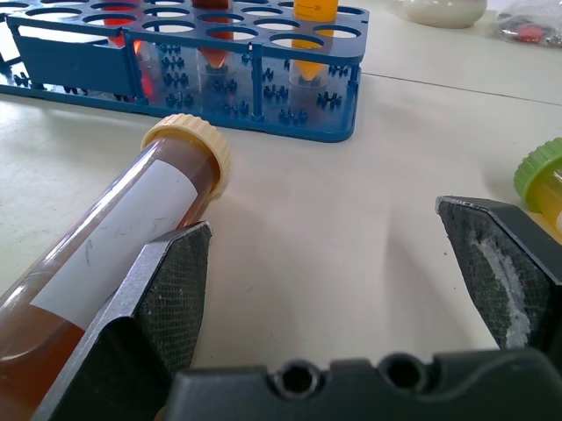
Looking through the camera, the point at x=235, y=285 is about 4.5 in away.
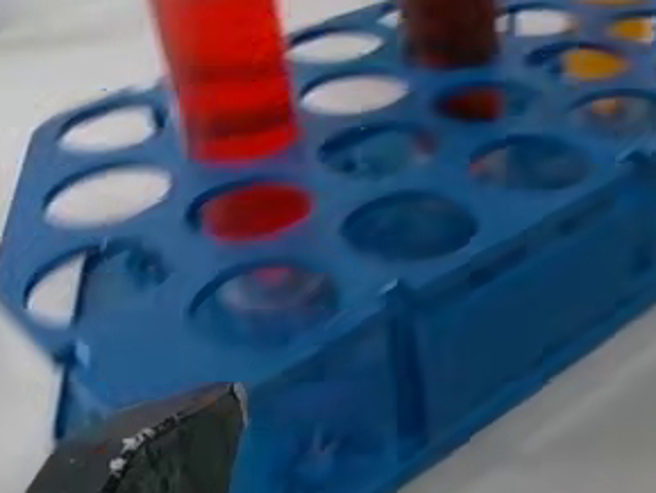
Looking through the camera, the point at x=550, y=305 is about 7.9 in away.
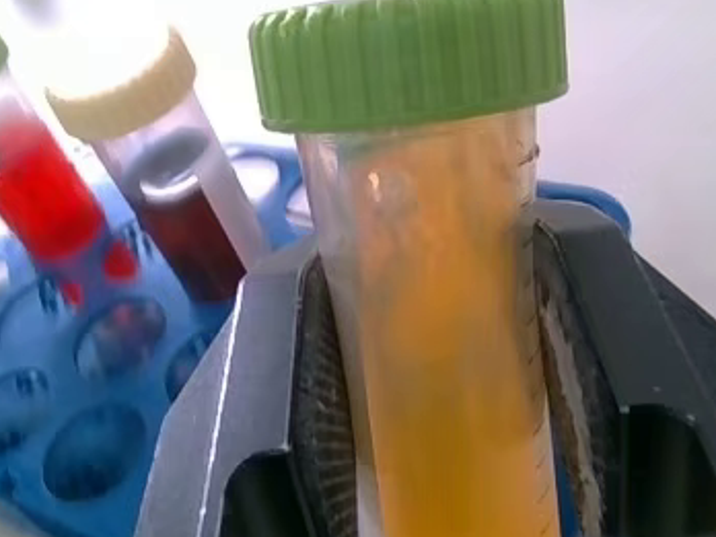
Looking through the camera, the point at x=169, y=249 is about 8.3 in away.
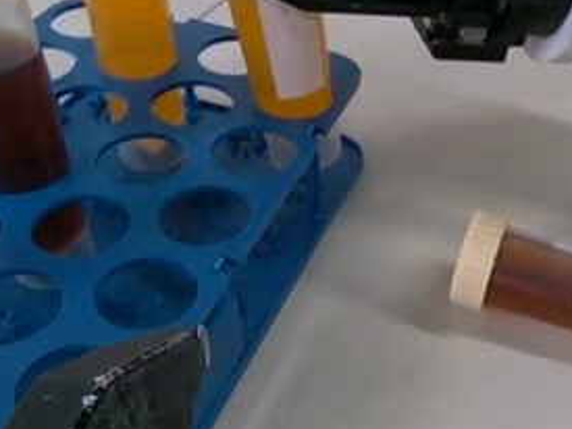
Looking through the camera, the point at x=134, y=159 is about 11.2 in away.
